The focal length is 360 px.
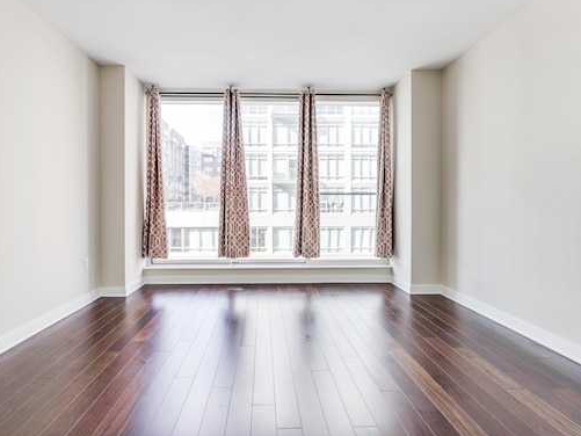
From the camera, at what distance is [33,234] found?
9.27ft

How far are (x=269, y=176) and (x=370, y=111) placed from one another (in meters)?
1.63

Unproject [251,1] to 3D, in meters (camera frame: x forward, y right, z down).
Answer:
(2.72, -0.30, -1.65)

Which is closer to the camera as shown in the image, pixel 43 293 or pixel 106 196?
pixel 43 293

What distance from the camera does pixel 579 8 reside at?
8.13 feet

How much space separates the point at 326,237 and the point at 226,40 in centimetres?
273

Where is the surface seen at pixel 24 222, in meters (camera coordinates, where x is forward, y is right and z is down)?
(2.73, -2.08, 0.03)

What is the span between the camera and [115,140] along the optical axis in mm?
4019

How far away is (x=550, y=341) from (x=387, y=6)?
280 cm

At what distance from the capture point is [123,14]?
2858mm

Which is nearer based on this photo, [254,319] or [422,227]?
[254,319]

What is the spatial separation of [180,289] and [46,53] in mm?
2806

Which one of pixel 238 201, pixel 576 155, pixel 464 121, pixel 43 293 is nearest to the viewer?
pixel 576 155

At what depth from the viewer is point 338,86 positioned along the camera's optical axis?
4656 mm

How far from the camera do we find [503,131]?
3243 millimetres

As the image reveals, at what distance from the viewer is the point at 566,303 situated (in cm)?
262

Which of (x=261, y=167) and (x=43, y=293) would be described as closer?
(x=43, y=293)

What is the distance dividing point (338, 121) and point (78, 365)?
403 cm

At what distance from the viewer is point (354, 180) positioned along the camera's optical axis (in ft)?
16.2

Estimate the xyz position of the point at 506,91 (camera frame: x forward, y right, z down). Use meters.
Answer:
(3.20, 1.86, -1.10)

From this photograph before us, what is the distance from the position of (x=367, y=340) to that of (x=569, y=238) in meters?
1.58

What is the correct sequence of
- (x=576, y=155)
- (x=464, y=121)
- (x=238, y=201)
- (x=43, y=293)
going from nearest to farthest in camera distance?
(x=576, y=155) → (x=43, y=293) → (x=464, y=121) → (x=238, y=201)

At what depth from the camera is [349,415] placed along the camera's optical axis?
1.76 metres
